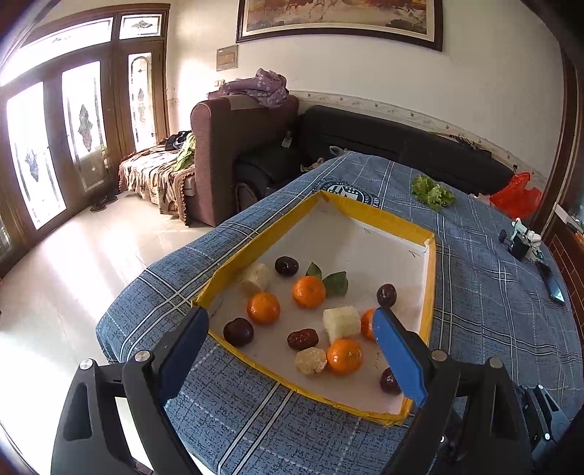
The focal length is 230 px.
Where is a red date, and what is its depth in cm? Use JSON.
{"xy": [302, 339], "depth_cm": 20.4}
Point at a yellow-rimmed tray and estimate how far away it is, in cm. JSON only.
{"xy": [387, 218], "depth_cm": 36.8}
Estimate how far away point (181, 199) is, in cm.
151.5
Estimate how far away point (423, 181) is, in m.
0.556
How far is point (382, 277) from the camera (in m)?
0.300
